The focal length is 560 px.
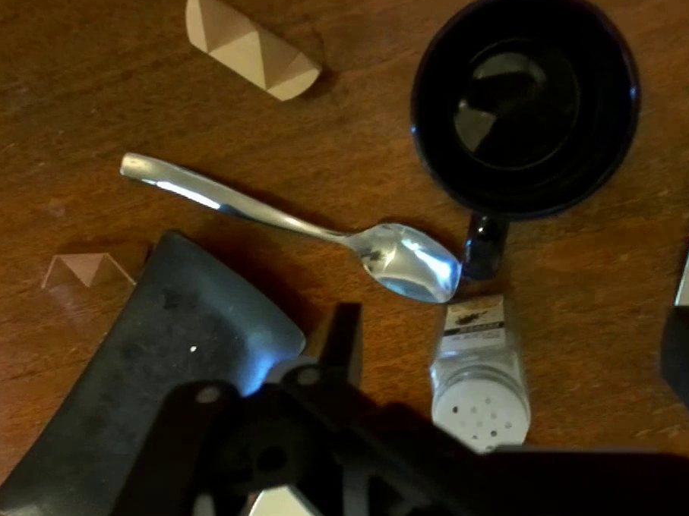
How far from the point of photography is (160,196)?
13.57 inches

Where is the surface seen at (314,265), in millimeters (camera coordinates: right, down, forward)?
(-17, 4, 335)

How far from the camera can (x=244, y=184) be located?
33.0 cm

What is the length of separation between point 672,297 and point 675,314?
0.174m

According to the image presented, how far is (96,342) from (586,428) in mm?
317

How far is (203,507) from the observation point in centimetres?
8.4

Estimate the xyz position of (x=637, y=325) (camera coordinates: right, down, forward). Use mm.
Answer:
(166, 38, 300)

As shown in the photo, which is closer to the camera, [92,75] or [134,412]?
[92,75]

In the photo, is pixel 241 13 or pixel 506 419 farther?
pixel 241 13

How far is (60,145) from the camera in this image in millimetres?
349

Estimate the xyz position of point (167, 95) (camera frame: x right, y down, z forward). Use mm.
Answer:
(-98, -91, 326)

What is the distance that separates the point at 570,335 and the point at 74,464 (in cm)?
32.1

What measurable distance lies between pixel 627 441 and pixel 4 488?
1.304ft

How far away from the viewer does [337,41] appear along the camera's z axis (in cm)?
29.6

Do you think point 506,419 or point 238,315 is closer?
point 506,419

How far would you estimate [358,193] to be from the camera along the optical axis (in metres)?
0.316

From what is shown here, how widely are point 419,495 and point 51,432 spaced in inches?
14.43

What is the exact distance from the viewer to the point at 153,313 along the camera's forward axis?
0.335 metres

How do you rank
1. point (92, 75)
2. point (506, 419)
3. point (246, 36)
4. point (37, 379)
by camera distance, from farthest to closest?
point (37, 379)
point (92, 75)
point (246, 36)
point (506, 419)

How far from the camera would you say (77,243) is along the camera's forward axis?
0.366m

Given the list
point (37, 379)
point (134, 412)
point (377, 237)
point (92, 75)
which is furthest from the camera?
point (37, 379)

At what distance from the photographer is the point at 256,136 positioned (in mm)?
320

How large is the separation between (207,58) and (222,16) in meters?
0.032
